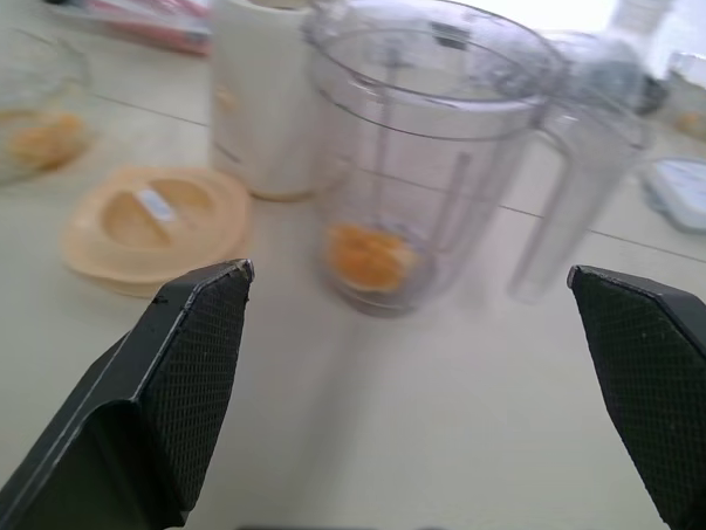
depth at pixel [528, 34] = 0.248 m.
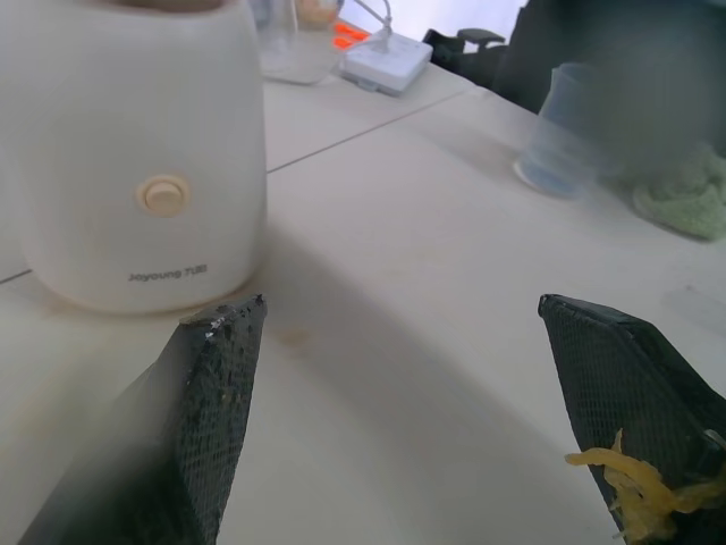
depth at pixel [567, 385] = 0.089 m.
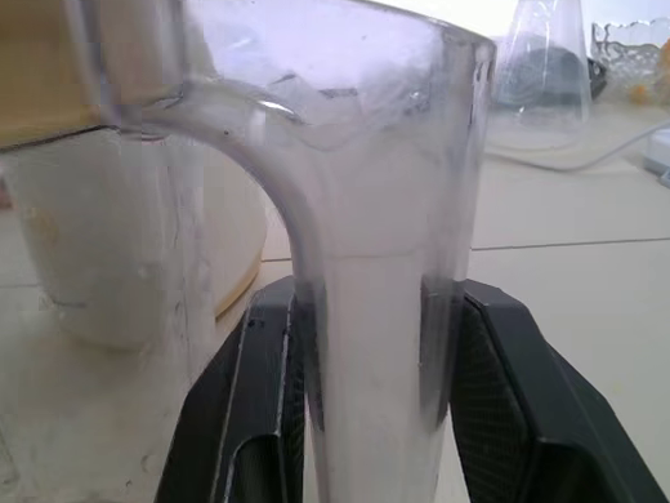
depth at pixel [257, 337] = 0.069 m.
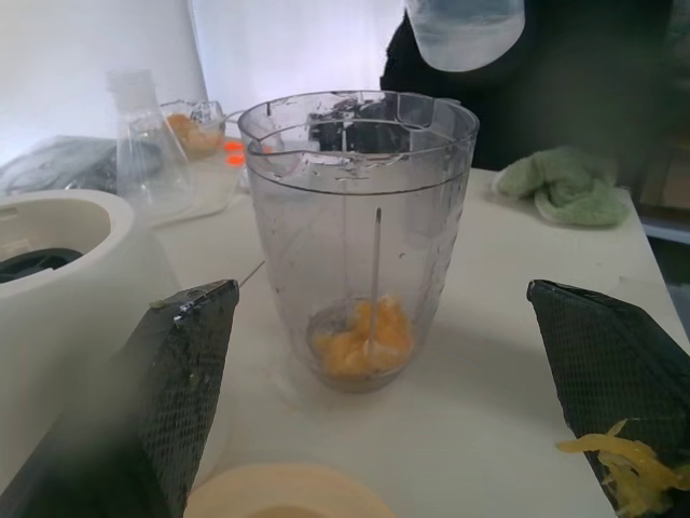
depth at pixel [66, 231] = 0.216 m.
